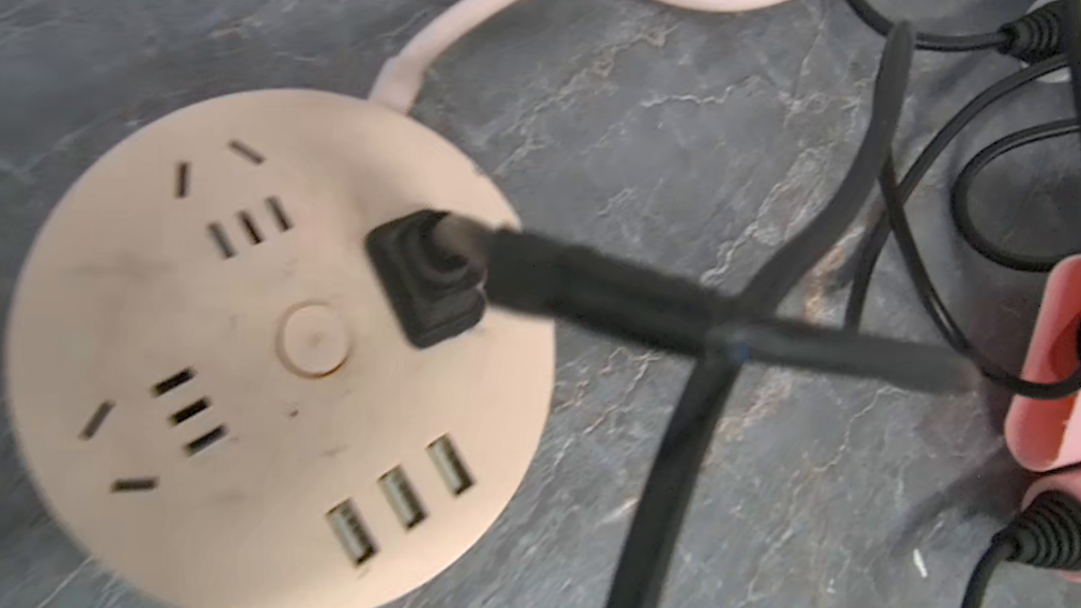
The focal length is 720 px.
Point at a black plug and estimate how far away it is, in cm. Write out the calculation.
Position in the image: (431, 280)
Edge pixels: (403, 217), (458, 333)
Size in pixels = sqrt((458 - 403)**2 + (333 - 217)**2) = 128 px
Physical size ~ 2.7 cm
Distance = focal length * physical size / size in pixels = 720 * 2.7 / 128 = 15.2 cm
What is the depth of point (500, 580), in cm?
18.8
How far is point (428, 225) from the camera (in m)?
0.164
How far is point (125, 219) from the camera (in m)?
0.146
